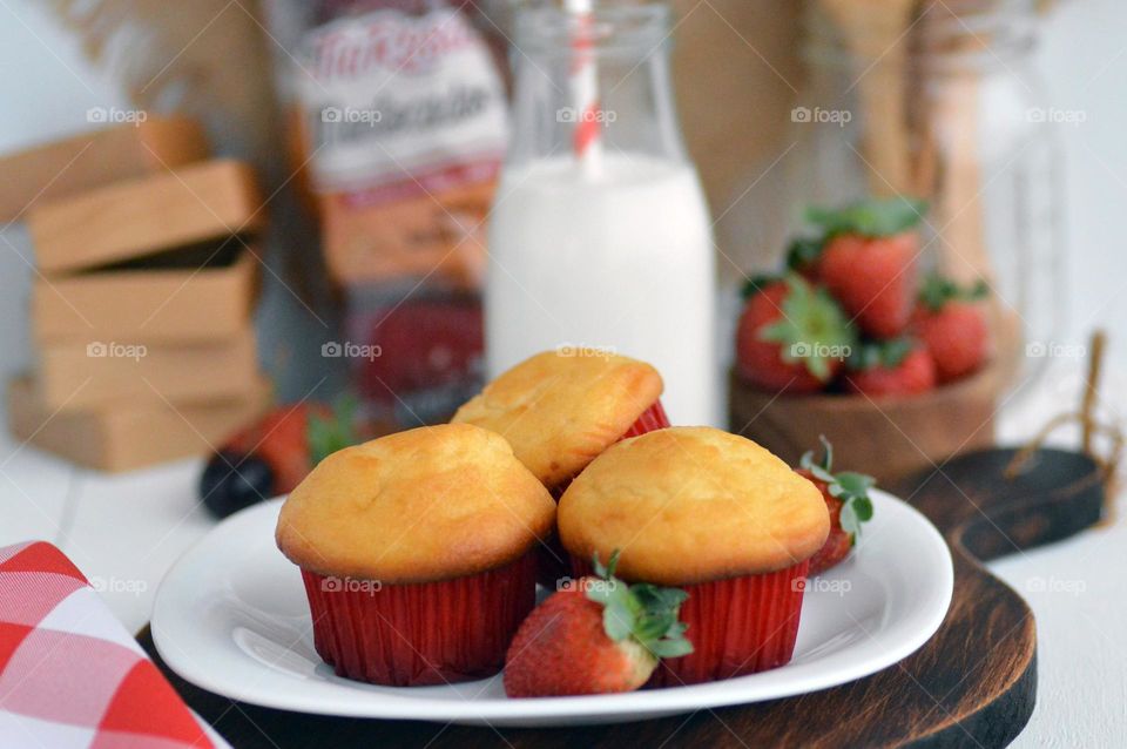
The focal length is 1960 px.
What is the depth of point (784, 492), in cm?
52.6
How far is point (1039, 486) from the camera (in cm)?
71.2
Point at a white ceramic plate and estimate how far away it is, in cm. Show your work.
Position in the image: (282, 668)
Opposite edges: (159, 639), (939, 621)
Apparent size = sqrt((939 - 159)^2 + (639 - 621)^2) = 780 px
Physical size: about 21.5 cm
Depth = focal length * physical size / apparent size = 1960 * 21.5 / 780 = 54.0 cm
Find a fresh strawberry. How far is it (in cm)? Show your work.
Position in the image: (594, 639)
Opposite edges: (505, 669), (686, 596)
Apparent size = sqrt((686 - 505)^2 + (669 - 596)^2) = 195 px
Physical size: about 4.9 cm
Depth = focal length * physical size / apparent size = 1960 * 4.9 / 195 = 49.3 cm
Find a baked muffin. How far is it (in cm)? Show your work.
Position in the image: (417, 553)
Opposite edges: (330, 663), (506, 443)
Apparent size = sqrt((506 - 330)^2 + (663 - 443)^2) = 282 px
Physical size: about 7.6 cm
Depth = focal length * physical size / apparent size = 1960 * 7.6 / 282 = 52.8 cm
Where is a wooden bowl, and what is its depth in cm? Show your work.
Position in the image: (872, 424)
Opposite edges: (731, 426), (992, 422)
Apparent size = sqrt((992 - 731)^2 + (426 - 422)^2) = 261 px
Physical size: about 9.9 cm
Depth = focal length * physical size / apparent size = 1960 * 9.9 / 261 = 74.3 cm
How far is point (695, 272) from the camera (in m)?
0.745
